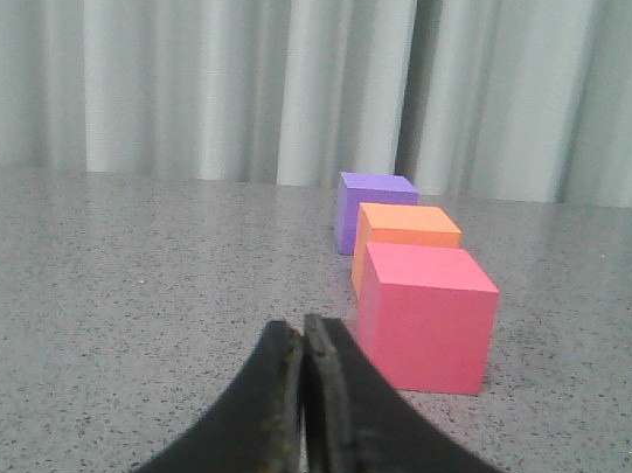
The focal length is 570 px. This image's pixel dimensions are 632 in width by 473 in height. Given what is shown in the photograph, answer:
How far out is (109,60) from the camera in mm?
661

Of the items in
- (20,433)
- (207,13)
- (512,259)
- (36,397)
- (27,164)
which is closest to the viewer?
(20,433)

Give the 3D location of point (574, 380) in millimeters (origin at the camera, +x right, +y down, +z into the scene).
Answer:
(147, 82, 334)

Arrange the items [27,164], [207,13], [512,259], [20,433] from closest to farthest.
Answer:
[20,433]
[512,259]
[207,13]
[27,164]

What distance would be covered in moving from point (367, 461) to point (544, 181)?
737mm

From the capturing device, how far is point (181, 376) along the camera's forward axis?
0.300 meters

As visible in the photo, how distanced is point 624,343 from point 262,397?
0.366m

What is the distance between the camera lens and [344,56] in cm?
70.0

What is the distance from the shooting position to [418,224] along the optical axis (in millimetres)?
383

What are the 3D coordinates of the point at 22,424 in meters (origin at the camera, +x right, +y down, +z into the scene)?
(-0.130, 0.083, 0.254)

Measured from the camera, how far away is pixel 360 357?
0.329 feet

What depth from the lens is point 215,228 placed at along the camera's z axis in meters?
0.533

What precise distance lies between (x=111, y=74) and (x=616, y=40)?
61.2 centimetres

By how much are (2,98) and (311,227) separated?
41.1 centimetres

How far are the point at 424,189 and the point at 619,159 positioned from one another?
25.6 centimetres

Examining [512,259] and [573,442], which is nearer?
[573,442]

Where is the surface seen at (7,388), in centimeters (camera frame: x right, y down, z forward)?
(-14.9, 7.4, 27.7)

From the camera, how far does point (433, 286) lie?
0.289 meters

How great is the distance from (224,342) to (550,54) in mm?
568

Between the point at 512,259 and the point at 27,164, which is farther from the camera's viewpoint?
the point at 27,164

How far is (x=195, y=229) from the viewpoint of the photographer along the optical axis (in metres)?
0.525

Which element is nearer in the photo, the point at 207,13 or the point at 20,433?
the point at 20,433

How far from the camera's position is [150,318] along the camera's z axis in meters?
0.356
